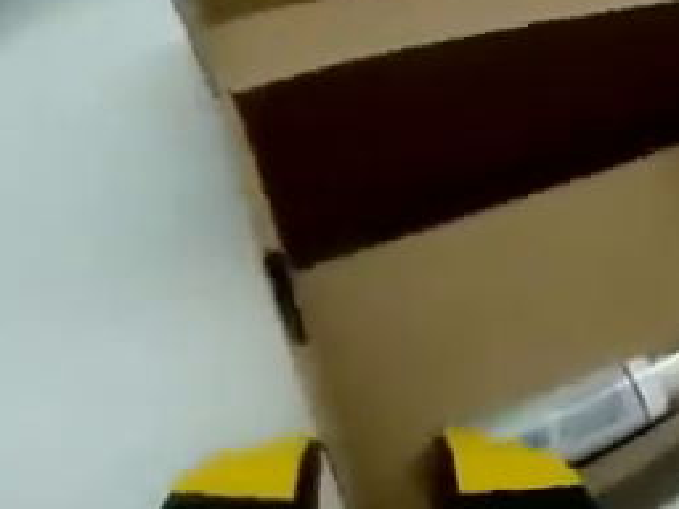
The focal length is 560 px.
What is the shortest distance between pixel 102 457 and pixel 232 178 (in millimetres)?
146

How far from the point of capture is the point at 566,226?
0.826ft

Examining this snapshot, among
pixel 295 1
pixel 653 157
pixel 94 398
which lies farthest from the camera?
pixel 295 1

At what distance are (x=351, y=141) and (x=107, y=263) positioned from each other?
0.430 ft

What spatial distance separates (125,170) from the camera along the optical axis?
27.6 centimetres

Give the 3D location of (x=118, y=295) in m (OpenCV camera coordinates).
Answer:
(-0.102, 0.021, 0.244)

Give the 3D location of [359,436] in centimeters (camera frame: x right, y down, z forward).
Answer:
(0.7, 7.1, 21.1)

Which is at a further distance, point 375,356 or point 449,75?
point 375,356

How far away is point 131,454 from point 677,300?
0.827ft

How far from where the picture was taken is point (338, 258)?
24.8 centimetres

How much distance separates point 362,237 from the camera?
25.2 cm

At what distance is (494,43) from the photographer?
198 mm

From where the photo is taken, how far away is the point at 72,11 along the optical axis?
1.130 feet

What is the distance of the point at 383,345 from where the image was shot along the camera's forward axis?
22.9cm

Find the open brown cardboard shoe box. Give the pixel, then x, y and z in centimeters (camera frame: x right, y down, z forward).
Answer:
(571,194), at (11.5, -2.8, 26.0)

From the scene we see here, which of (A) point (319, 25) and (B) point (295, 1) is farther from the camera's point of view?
(B) point (295, 1)

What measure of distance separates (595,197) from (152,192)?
0.222 metres

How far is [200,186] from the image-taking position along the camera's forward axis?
0.886 ft
